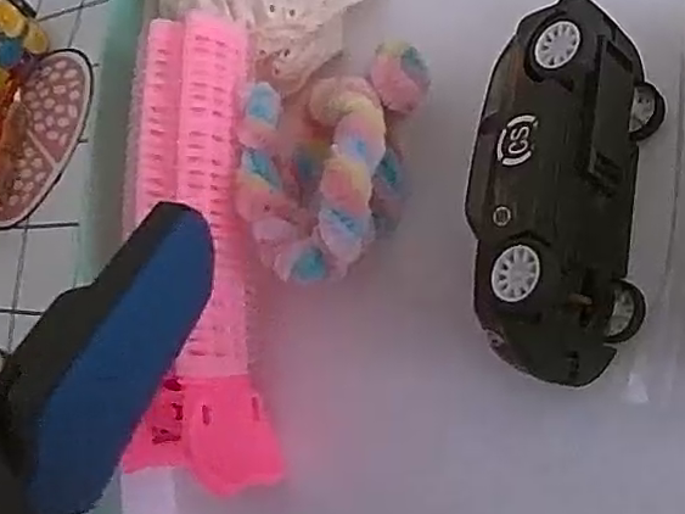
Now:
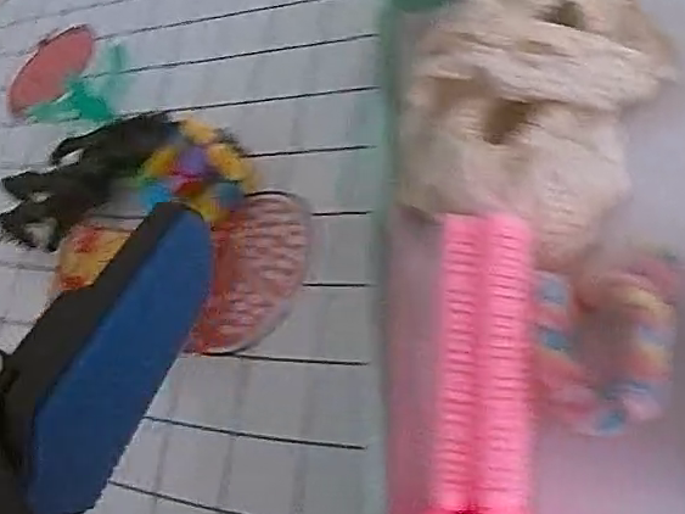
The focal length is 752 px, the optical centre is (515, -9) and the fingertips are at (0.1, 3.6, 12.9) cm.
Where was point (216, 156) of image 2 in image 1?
out of view
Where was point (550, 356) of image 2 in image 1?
[251, 182]
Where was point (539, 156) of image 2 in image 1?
out of view
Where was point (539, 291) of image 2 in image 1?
[245, 104]
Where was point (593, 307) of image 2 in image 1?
[321, 125]
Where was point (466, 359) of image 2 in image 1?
[159, 190]
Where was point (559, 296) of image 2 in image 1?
[266, 109]
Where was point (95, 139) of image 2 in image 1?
out of view
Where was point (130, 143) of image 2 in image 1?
out of view
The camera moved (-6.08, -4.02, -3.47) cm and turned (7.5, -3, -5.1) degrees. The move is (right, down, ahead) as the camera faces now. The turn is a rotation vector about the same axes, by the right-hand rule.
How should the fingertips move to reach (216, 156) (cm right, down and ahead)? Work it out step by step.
In image 1: out of view, so can't triangulate
Estimated depth ≈ 25.7 cm
Right of the camera ≈ -11.0 cm
Down from the camera ≈ 6.1 cm
From the fingertips = (right, down, depth) − fingertips = (-11.0, 6.1, 25.7) − (0.1, 3.6, 12.9) = (-11.1, 2.5, 12.8) cm
Between the fingers? no
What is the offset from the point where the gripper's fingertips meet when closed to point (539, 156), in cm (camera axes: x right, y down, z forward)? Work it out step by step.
In image 1: out of view, so can't triangulate
Estimated depth ≈ 21.7 cm
Right of the camera = (x − centre x) × depth / focal length = (539 − 515) × 21.7 / 752 = 0.7 cm
Down from the camera = (y − centre y) × depth / focal length = (156 − (-9)) × 21.7 / 752 = 4.8 cm
From the fingertips = (right, down, depth) − fingertips = (0.7, 4.8, 21.7) − (0.1, 3.6, 12.9) = (0.6, 1.2, 8.8) cm
Between the fingers? no
